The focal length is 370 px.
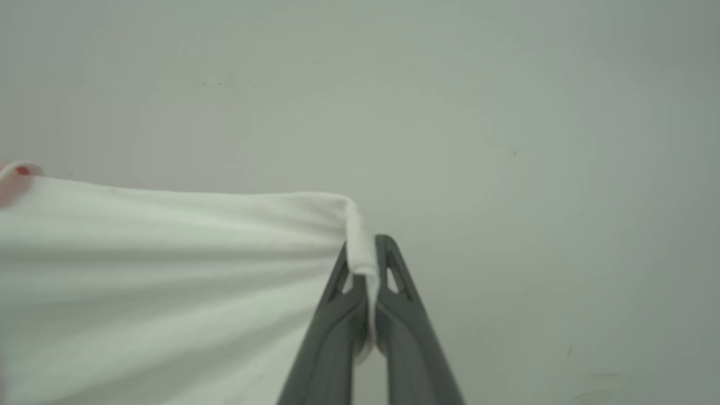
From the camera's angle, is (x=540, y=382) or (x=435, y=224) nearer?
(x=435, y=224)

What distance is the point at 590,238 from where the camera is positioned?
0.303m

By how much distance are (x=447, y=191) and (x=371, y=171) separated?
6.1 cm

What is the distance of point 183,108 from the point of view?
0.813ft

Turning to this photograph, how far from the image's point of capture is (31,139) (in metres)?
0.243

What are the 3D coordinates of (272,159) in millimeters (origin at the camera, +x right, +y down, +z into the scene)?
(-62, -30, 262)

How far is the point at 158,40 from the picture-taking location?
23.9cm

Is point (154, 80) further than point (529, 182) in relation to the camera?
No

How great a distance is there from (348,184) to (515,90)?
140 millimetres

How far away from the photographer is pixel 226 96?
0.249 m

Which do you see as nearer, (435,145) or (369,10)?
(435,145)

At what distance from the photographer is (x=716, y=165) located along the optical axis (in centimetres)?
29.8

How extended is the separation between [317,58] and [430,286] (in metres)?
0.195

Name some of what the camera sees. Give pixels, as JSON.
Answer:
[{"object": "garment", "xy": [115, 297]}]

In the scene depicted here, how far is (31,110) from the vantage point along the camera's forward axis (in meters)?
0.243

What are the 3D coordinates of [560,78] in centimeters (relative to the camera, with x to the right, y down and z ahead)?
(15.9, -9.9, 28.9)

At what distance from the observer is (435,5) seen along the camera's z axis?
12.97 inches

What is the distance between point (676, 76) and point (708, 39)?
0.053 metres
